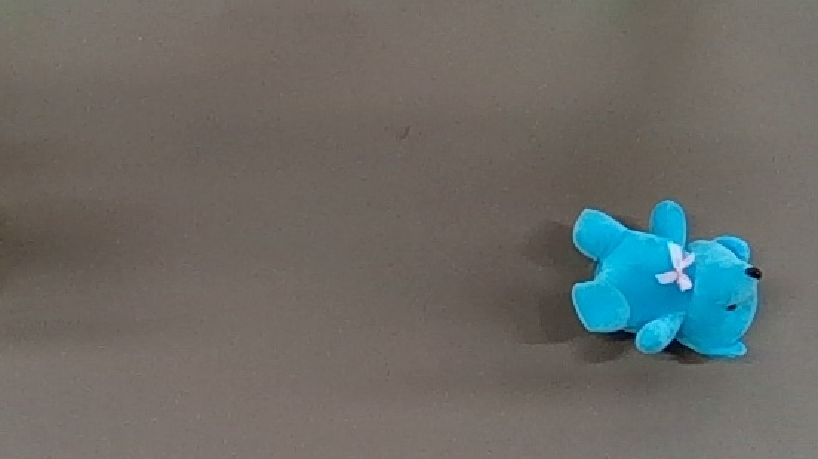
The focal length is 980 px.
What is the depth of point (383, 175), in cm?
117.6
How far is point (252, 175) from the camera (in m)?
1.18
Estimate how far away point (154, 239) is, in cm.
115.0
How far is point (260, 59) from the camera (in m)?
1.23
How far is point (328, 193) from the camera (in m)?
1.17
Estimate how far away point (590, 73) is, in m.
1.22
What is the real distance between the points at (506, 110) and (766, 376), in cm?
42.6
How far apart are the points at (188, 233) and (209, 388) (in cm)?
18.9
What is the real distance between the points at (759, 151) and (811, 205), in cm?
8.6
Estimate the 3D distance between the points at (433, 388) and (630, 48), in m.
0.52
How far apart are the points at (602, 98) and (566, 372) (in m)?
0.35
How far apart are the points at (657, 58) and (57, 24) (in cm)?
76.4
